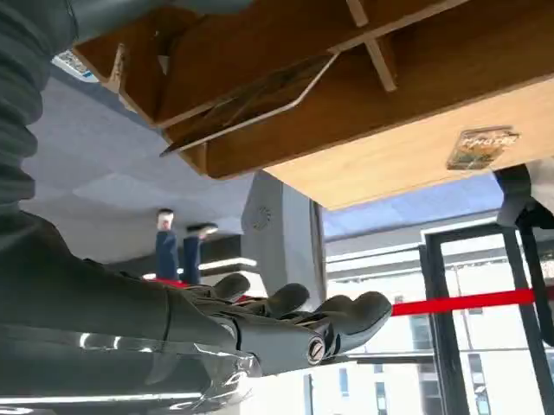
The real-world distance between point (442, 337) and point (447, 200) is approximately 118.4 cm.
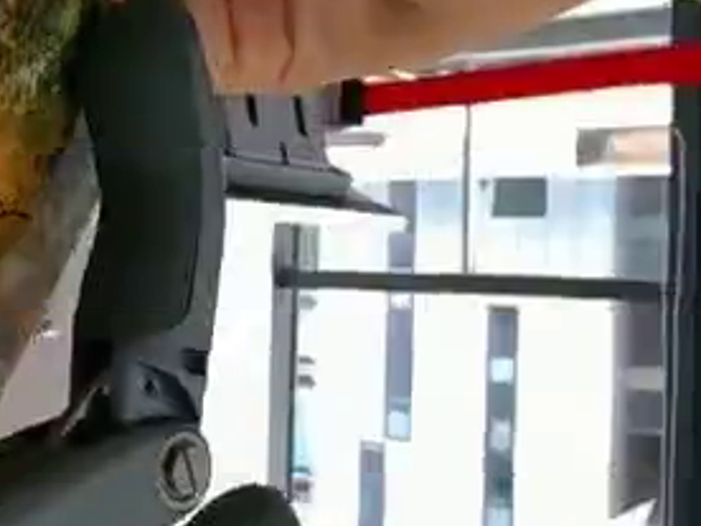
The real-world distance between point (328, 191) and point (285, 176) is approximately 8.7 cm.
